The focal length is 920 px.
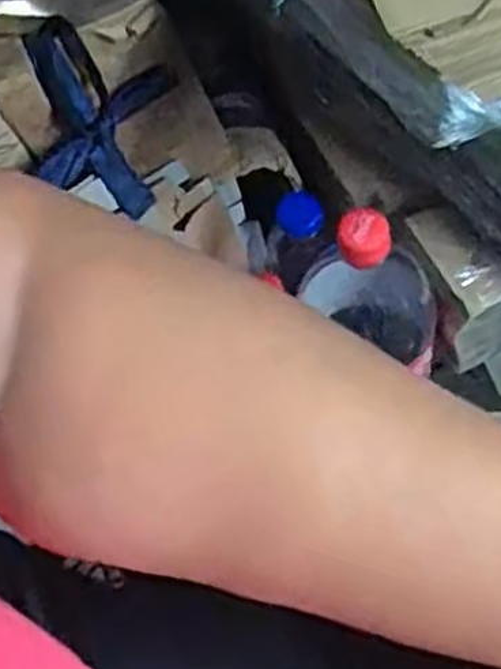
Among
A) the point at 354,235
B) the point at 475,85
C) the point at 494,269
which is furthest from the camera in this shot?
the point at 494,269

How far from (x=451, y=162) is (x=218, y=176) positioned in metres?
0.16

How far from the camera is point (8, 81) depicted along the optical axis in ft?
1.63

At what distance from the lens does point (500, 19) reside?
37.9cm

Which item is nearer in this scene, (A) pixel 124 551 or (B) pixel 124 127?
(A) pixel 124 551

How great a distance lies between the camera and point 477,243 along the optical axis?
613mm

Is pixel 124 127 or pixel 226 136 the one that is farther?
pixel 226 136

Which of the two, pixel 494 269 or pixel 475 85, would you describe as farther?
pixel 494 269

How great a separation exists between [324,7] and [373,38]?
0.103 feet

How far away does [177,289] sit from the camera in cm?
22.4

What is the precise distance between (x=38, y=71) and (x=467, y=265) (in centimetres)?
29.7

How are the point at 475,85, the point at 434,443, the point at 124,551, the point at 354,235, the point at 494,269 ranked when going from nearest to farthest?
1. the point at 434,443
2. the point at 124,551
3. the point at 475,85
4. the point at 354,235
5. the point at 494,269

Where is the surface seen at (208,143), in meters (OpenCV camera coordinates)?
(-0.027, -0.126, 0.612)

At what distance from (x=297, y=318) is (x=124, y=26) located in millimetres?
332

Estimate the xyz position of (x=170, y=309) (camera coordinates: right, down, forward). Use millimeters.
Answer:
(-19, -6, 222)

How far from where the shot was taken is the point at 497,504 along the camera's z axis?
211 millimetres

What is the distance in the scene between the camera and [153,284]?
22.3 centimetres

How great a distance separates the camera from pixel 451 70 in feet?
1.27

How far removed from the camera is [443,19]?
37.6 cm

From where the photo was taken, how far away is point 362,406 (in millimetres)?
220

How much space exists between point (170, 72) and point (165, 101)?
2.8 cm

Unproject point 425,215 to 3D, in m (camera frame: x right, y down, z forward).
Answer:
(0.119, -0.081, 0.622)

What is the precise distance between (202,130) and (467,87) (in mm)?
246
